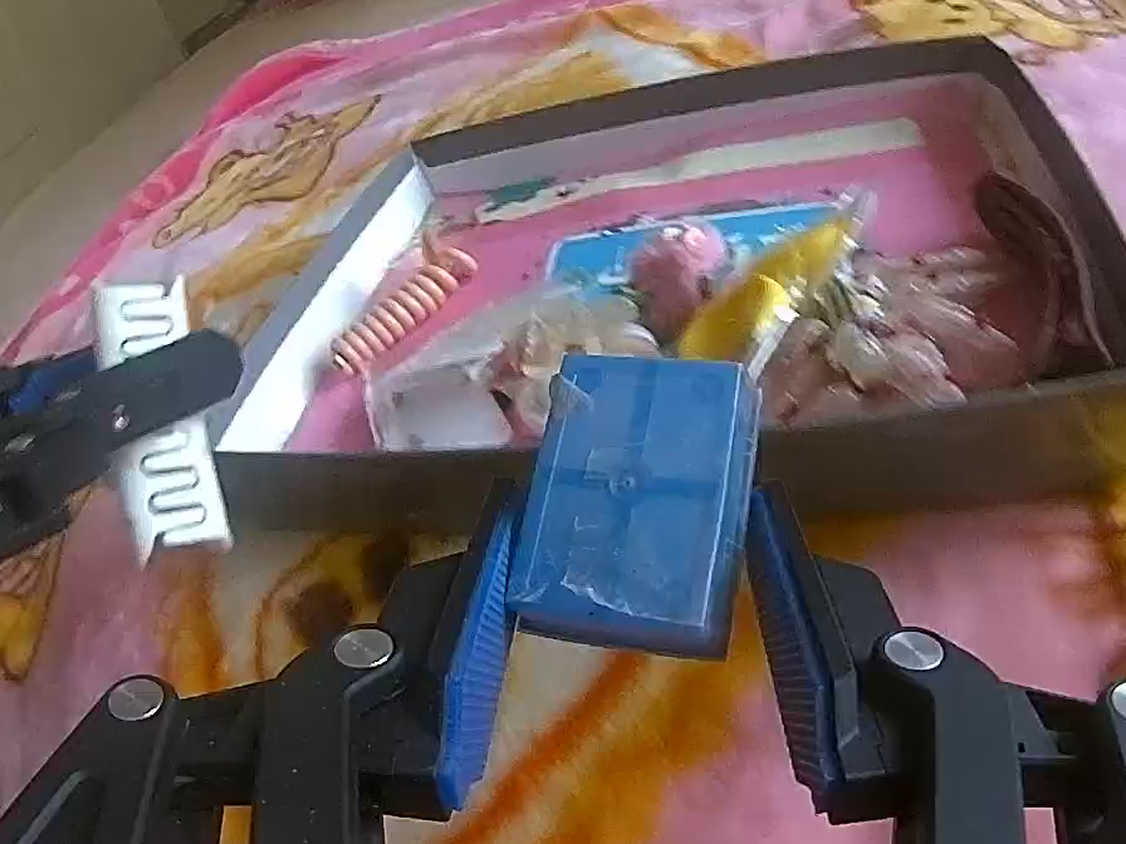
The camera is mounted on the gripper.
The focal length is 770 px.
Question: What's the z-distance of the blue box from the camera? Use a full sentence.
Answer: From the viewpoint of this photo, the blue box is 0.10 m away.

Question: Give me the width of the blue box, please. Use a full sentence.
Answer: In reality, the blue box is 0.03 m wide.

